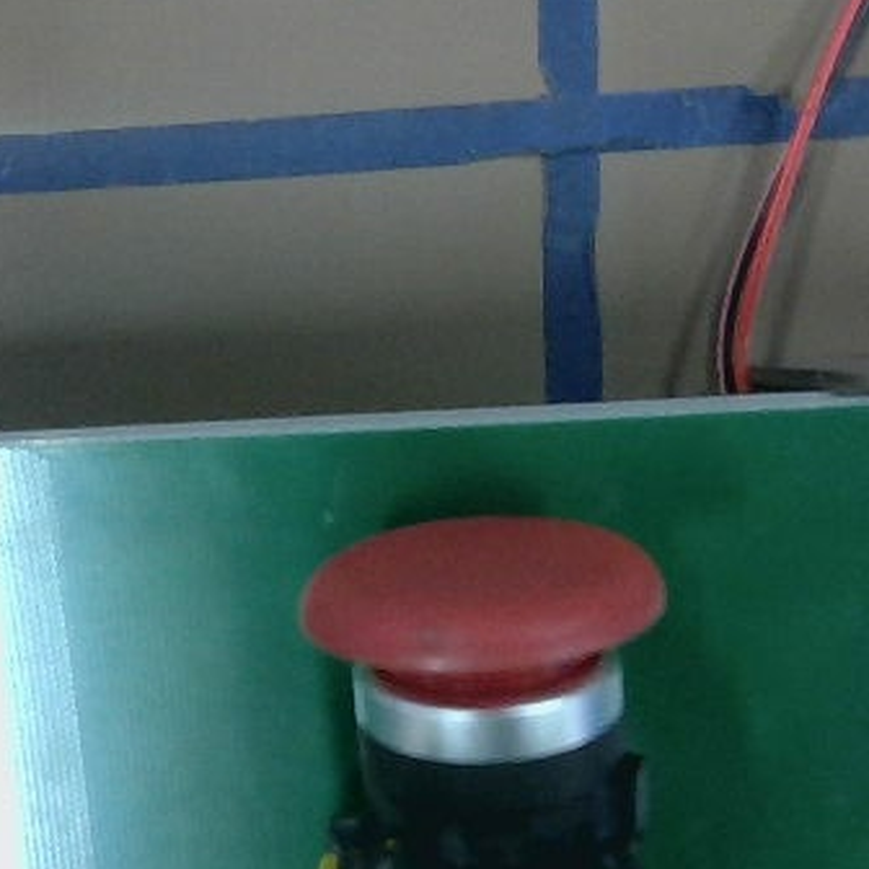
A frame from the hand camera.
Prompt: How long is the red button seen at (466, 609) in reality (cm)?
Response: ~4.0cm

